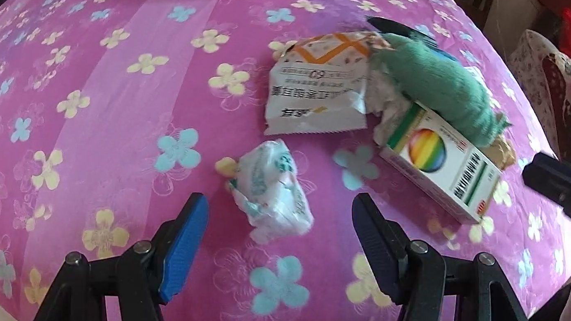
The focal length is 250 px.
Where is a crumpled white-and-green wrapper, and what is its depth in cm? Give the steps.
Pixel: (275, 195)
Endpoints: (236, 204), (298, 183)
Span in pixels = sqrt((298 - 236)^2 + (204 - 183)^2) = 65 px
Actual span: about 3.6 cm
Depth = focal length * actual span / span in pixels = 250 * 3.6 / 65 = 13.8 cm
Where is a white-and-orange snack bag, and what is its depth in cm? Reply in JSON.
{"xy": [316, 92], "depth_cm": 19.4}
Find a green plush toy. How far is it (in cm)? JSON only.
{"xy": [431, 84], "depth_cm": 15.5}
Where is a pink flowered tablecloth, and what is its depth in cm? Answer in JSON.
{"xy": [114, 105], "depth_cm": 19.4}
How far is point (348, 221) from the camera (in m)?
0.160
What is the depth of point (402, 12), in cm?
36.3
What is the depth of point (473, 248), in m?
0.148
